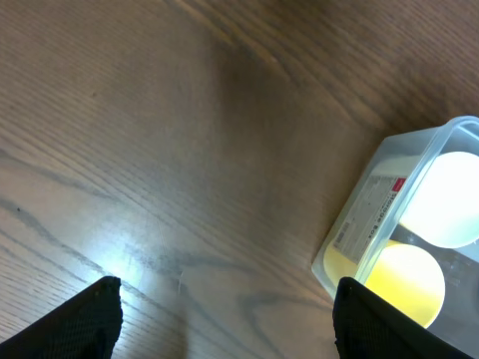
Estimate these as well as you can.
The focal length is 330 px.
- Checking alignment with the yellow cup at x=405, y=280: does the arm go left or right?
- right
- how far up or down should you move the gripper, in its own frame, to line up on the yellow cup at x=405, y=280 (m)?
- 0.112 metres down
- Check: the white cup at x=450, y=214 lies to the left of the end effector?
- no
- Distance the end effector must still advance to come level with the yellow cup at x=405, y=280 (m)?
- 0.124 metres
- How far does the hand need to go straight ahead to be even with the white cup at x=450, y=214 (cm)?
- 14.2 centimetres
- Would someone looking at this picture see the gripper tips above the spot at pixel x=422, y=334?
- yes
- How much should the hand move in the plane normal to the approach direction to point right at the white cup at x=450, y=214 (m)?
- 0.178 metres right, 0.062 metres down
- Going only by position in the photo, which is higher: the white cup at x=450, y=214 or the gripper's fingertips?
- the white cup at x=450, y=214
